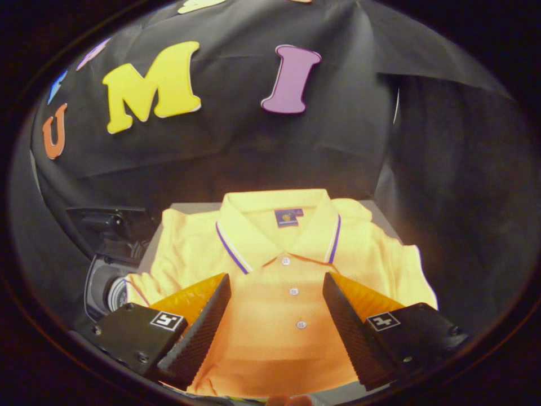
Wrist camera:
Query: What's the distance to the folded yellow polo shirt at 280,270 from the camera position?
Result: 198 mm
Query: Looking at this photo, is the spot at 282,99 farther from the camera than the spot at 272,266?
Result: yes
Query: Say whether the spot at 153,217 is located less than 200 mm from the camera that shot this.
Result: no
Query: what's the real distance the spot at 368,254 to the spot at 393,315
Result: 151 mm
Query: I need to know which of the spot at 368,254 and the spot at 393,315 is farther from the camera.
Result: the spot at 368,254
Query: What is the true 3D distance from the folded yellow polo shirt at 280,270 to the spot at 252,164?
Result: 513 mm
